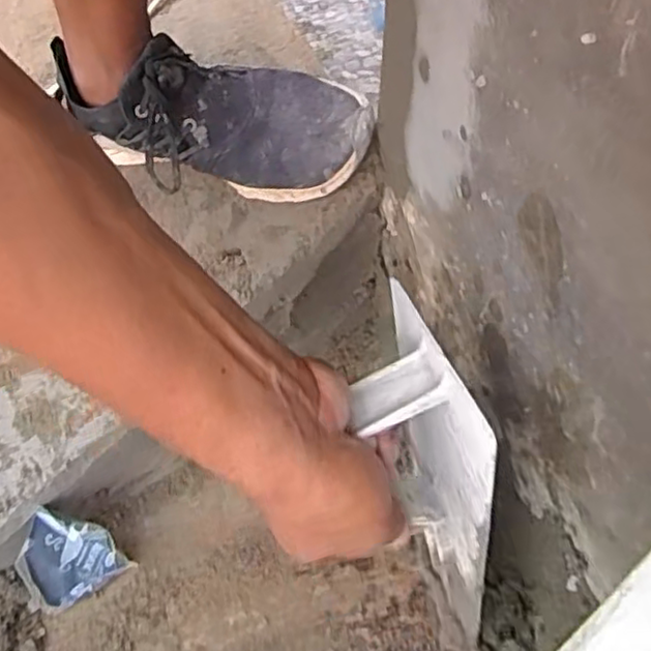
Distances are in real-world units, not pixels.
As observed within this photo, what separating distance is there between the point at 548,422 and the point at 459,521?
0.262 ft

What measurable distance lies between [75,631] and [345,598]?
19.4cm

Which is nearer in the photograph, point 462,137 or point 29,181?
point 29,181

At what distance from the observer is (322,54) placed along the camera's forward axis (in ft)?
2.002

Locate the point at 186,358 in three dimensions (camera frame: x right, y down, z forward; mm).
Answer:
(-57, 13, 288)

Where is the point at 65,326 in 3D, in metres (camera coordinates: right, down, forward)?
(-0.097, 0.000, 0.258)

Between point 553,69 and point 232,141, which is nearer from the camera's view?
point 553,69

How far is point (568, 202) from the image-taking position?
32.1cm

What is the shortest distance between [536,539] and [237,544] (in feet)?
0.731

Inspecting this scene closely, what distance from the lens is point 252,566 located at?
22.00 inches

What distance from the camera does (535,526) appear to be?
0.457 metres

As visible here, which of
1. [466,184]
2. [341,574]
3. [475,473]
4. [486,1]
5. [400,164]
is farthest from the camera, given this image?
[341,574]

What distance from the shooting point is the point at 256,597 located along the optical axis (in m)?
0.546

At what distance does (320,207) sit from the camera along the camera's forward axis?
53.6cm

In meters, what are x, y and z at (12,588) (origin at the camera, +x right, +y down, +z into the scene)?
(-0.226, 0.187, 0.522)

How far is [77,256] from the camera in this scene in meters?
0.254

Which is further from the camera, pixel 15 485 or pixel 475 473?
pixel 15 485

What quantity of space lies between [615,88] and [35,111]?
219mm

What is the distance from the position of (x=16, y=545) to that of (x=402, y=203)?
368mm

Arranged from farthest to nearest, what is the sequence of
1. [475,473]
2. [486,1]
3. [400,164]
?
[400,164] → [475,473] → [486,1]

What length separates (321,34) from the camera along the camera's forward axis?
0.628m

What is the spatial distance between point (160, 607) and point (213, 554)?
52 mm

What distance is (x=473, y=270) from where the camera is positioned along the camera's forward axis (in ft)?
1.411
